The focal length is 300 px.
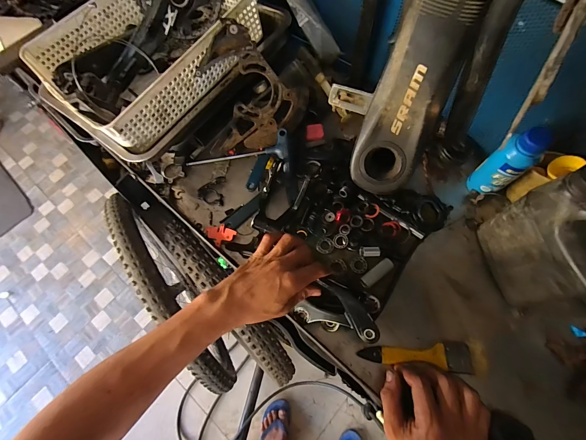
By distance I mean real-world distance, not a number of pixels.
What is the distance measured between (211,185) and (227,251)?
125 mm

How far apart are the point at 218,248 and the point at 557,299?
1.480 feet

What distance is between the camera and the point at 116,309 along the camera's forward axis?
1.304 meters

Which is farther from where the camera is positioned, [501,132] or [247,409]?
[247,409]

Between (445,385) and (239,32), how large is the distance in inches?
21.19

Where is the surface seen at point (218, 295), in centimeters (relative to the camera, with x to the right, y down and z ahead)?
(-9.0, 9.2, 35.9)

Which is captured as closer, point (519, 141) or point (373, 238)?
point (519, 141)

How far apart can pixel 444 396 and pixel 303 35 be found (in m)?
0.635

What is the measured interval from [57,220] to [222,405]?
117.8cm

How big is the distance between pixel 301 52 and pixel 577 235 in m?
0.531

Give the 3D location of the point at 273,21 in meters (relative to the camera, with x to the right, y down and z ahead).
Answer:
(-0.036, -0.372, 0.554)

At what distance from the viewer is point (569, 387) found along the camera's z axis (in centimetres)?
39.8

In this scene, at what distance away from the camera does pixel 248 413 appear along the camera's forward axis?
1065 mm

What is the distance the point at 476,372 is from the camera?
393 mm

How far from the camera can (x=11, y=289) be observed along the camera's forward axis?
130.6 cm

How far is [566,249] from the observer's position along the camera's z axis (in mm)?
321

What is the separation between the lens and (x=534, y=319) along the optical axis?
0.429 metres

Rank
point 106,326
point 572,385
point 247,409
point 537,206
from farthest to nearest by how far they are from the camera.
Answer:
1. point 106,326
2. point 247,409
3. point 572,385
4. point 537,206

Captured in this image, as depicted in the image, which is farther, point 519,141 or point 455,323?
point 455,323

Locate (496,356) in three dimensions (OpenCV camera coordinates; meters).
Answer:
(0.283, 0.190, 0.411)

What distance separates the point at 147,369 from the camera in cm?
30.8

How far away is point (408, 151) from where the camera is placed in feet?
0.681

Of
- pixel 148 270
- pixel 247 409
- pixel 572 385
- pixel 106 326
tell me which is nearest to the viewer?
pixel 572 385
